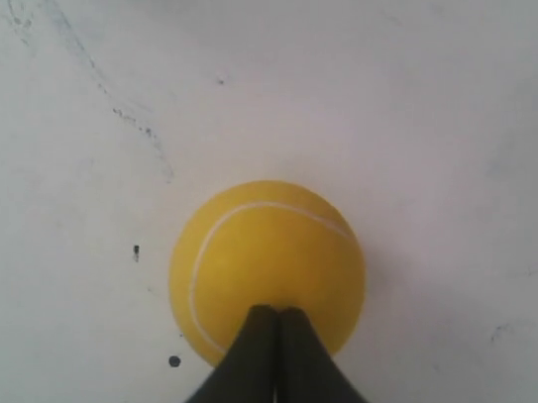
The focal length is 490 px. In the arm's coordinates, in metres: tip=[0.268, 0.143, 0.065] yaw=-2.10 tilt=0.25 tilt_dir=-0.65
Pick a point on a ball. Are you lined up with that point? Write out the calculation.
Ball: pixel (264, 257)
Spot straight below the gripper: (267, 286)
Offset right in the picture ≈ -0.003 m
Offset up in the picture ≈ 0.020 m
Picture right, in the arm's axes = (cos(yaw), sin(yaw)) = (cos(-2.10), sin(-2.10)) = (-0.505, -0.863)
Picture up, in the arm's axes = (-sin(yaw), cos(yaw)) = (0.863, -0.505)
Move = offset right × picture right + offset up × picture up = -0.003 × (-0.505, -0.863) + 0.020 × (0.863, -0.505) = (0.019, -0.008) m
Goal = tip + move = (0.268, 0.143) + (0.019, -0.008) = (0.287, 0.135) m
Length of the move = √(0.019² + (-0.008)²) = 0.021 m
Lined up (within 0.02 m)? 0.021 ≥ 0.02, so no
